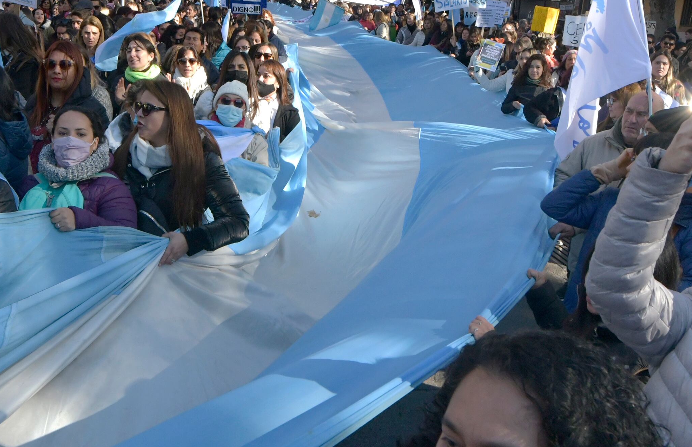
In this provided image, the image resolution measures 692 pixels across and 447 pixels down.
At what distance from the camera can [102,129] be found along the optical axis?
151 inches

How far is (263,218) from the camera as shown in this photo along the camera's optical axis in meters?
5.01

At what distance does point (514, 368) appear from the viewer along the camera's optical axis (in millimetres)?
1516

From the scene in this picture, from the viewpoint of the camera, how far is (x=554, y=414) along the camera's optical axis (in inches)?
57.8

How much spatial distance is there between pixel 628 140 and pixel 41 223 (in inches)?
128

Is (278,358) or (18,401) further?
(278,358)

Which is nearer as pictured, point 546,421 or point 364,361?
point 546,421

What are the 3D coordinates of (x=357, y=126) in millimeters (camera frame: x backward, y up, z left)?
(-8765, 1047, -117)

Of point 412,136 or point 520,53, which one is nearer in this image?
point 412,136

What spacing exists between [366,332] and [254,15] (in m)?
11.1

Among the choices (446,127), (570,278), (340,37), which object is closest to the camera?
(570,278)

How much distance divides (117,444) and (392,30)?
76.0 ft

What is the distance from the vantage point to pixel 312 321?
4039 millimetres

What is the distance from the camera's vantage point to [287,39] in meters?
22.6

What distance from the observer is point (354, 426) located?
2578 millimetres

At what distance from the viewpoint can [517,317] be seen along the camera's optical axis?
5.83 m

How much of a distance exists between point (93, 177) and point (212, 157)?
669 millimetres

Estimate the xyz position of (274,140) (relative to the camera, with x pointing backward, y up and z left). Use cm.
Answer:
(-667, 69, 60)

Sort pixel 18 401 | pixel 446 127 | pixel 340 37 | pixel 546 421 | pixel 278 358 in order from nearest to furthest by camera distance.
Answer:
pixel 546 421 < pixel 18 401 < pixel 278 358 < pixel 446 127 < pixel 340 37

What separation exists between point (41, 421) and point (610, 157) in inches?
134

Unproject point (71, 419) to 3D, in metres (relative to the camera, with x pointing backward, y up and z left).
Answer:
(-2.78, -0.69, 0.97)

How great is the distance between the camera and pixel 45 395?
2.77 m

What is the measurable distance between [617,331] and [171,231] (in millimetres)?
2346
